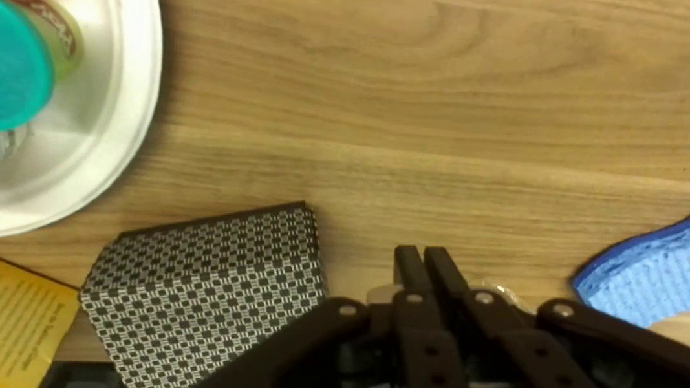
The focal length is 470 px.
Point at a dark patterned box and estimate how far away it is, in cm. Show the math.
Location: (213, 288)
Edges: (105, 348), (308, 207)
Apparent size = √((308 − 105)² + (348 − 207)²) = 247 px
Physical size ≈ 12.4 cm
Distance = focal length × physical size / apparent size = 470 × 12.4 / 247 = 23.6 cm
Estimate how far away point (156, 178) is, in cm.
25.9
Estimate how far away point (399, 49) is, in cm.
24.1
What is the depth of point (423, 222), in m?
0.294
